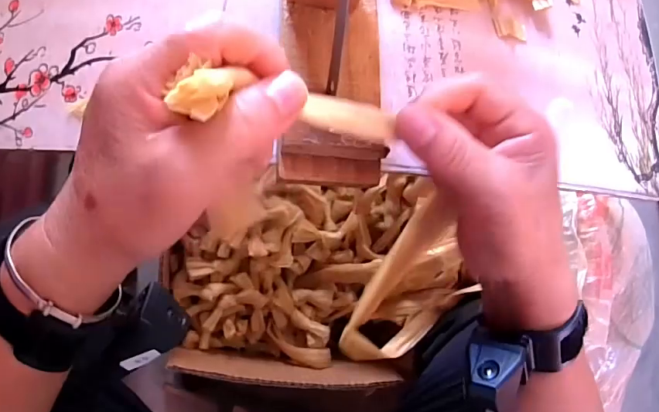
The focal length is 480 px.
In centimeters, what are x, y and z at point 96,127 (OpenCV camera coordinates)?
(-8.5, -3.0, 15.9)

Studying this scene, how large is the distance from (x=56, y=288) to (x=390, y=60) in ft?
0.801

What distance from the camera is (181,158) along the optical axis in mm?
154

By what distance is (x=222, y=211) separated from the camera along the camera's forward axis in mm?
195

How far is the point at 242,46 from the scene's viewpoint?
16.8 cm

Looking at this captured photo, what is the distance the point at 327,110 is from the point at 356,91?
7.7cm

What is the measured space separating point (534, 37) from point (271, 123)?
0.277m

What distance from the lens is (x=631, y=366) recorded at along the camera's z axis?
60.1 centimetres

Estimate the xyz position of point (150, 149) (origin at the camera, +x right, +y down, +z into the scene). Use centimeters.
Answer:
(-6.1, -2.0, 15.3)

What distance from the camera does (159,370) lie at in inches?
27.03

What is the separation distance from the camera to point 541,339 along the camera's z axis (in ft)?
0.817

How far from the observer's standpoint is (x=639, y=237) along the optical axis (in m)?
0.591

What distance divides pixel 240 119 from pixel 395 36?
18.5 cm

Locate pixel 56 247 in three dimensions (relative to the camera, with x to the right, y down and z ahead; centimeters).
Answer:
(-11.0, 1.7, 17.0)

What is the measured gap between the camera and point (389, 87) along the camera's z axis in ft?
1.000

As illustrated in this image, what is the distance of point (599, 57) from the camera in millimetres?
364

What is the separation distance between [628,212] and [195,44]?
0.648 m

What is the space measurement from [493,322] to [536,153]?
9.7cm
